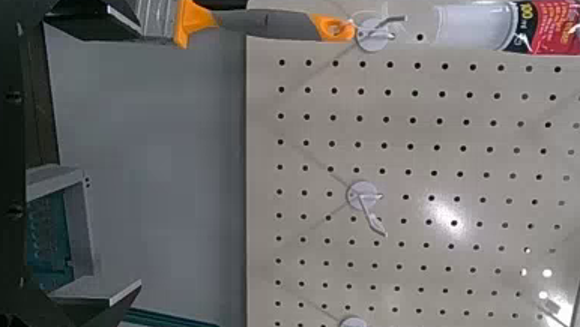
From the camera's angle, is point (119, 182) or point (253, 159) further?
point (119, 182)

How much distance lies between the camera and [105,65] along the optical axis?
0.401 m

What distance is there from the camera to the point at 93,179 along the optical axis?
43.2cm

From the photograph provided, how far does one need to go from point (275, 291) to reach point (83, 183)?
0.816ft

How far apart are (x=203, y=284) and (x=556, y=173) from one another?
453mm

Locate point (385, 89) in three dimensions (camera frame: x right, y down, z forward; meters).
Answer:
(0.103, -0.081, 0.348)

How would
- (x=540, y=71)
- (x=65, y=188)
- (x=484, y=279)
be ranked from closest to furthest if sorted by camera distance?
(x=65, y=188)
(x=540, y=71)
(x=484, y=279)

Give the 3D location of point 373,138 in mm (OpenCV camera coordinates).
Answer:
(93, -28, 359)

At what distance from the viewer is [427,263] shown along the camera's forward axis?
0.382 meters

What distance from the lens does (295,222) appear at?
386mm

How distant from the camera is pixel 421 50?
337 mm

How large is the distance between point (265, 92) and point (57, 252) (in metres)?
0.245

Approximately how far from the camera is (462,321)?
1.290 ft

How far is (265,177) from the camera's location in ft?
1.244

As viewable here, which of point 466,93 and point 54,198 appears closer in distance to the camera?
point 54,198

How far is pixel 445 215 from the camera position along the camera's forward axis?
0.369 metres

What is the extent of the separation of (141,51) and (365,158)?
294mm

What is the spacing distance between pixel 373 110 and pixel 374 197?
0.324ft

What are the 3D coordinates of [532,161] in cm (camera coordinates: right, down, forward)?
(26.8, -0.3, 34.9)

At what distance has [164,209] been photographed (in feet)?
1.417

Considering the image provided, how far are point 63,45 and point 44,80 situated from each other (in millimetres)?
51

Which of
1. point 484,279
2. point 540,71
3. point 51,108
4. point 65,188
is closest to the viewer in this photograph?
point 65,188

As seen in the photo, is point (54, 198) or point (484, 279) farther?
point (484, 279)
